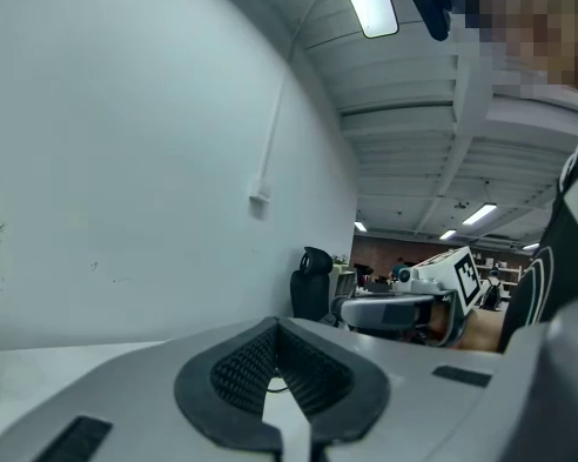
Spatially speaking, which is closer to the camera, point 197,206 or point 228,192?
point 197,206

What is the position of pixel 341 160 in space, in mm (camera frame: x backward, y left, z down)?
(-1737, -546, -729)

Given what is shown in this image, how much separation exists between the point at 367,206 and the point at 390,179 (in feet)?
3.966

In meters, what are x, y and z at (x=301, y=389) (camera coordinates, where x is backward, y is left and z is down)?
(-0.078, -0.008, 0.087)

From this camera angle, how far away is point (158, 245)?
0.446 meters

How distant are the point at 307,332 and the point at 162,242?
0.535m

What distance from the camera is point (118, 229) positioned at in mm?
348

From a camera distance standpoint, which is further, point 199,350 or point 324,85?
point 324,85

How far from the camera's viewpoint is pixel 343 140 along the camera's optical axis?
181.0 cm

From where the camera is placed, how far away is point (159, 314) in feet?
1.462

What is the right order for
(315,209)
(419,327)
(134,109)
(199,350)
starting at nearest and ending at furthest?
(199,350) < (419,327) < (134,109) < (315,209)

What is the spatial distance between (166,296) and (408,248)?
4992 mm

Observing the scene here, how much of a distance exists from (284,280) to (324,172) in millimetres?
913

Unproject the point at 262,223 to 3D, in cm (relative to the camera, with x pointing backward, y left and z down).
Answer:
(-82.9, 12.5, -3.3)

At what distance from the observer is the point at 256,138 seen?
2.437 ft

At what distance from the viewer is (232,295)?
2.308 feet

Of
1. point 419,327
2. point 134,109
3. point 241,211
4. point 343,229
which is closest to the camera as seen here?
point 419,327

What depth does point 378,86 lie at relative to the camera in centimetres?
124.8

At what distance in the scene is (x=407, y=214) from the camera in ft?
12.669

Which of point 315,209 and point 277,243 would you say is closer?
point 277,243

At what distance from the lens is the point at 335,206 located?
1.668m

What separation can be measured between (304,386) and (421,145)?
103.64 inches

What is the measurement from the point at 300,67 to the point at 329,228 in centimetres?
130.8
